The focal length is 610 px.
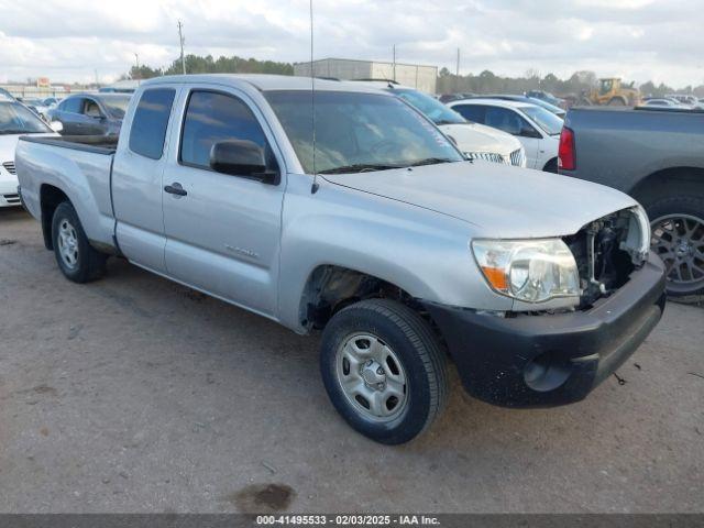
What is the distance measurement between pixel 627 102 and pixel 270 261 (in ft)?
123

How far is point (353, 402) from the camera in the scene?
10.5 ft

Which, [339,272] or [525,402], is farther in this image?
[339,272]

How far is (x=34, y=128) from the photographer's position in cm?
906

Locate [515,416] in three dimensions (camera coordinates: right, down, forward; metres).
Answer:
(0.91, 0.85, 3.39)

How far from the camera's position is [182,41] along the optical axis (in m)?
5.91

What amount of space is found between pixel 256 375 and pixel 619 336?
7.02 ft

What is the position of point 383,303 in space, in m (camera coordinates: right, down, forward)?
(0.15, 0.19, 2.97)

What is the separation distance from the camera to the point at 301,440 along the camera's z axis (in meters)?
3.14

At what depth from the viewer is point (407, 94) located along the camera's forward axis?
993 cm

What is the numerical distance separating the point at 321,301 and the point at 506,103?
8200 mm

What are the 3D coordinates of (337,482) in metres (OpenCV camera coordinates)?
(-0.07, 1.02, 2.82)

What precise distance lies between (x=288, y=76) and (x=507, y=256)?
2362mm

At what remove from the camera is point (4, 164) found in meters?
7.93

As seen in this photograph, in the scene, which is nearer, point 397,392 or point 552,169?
point 397,392

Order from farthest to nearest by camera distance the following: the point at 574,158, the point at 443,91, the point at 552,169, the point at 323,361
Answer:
1. the point at 443,91
2. the point at 552,169
3. the point at 574,158
4. the point at 323,361

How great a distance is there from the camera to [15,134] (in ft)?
28.4

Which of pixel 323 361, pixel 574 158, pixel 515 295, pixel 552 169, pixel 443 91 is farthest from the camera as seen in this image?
pixel 443 91

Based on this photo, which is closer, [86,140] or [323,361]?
[323,361]

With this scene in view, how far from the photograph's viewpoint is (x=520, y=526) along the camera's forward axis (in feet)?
8.37

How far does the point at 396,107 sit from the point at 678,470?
2.83 metres

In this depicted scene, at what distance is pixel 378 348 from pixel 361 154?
4.20ft

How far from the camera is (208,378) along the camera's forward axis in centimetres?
377
